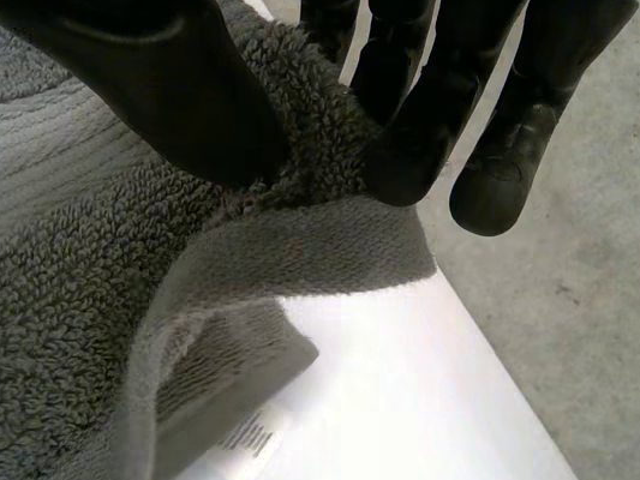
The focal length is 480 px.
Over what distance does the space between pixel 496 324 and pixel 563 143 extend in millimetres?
223

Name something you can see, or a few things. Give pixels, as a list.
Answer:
- flat white label [247, 441]

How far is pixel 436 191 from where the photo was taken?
586mm

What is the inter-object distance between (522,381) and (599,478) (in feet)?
0.421

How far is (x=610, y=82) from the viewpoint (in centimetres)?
48.7

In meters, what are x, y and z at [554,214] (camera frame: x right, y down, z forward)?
(0.265, -0.029, 0.524)

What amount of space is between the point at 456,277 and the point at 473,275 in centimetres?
2.1

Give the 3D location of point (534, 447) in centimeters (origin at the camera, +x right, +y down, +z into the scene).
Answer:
(22.7, 21.9, 49.1)

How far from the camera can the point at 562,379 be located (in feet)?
1.739

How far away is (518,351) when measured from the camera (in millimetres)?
552

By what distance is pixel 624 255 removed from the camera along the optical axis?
492 mm

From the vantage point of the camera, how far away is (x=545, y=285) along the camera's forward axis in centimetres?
53.3

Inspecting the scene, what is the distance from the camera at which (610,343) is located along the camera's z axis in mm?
504

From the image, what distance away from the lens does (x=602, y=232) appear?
0.501 m

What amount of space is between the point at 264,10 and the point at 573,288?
1.794 feet
